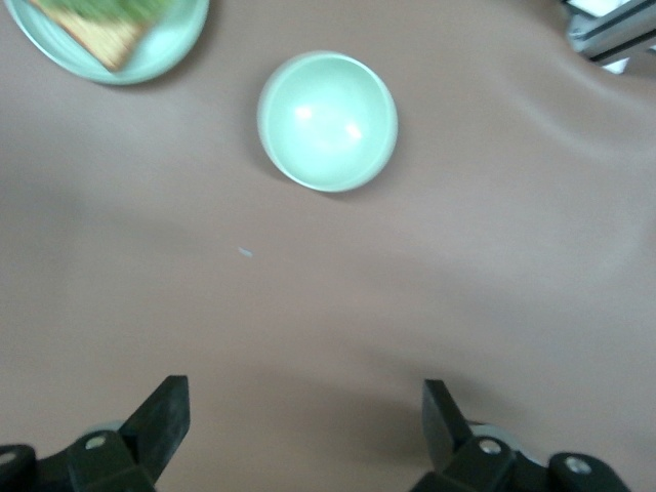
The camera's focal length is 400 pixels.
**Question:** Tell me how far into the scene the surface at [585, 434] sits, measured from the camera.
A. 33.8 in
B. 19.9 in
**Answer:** B.

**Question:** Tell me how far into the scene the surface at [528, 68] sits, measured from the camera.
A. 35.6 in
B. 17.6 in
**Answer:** B.

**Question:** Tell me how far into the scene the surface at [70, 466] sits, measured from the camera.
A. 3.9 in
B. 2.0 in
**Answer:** A.

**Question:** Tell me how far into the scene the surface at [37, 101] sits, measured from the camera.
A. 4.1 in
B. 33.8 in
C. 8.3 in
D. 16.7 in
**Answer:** D.

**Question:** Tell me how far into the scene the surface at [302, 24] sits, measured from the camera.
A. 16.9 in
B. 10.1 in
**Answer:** A.

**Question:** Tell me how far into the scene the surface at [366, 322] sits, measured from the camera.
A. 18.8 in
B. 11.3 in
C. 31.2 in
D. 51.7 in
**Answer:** A.

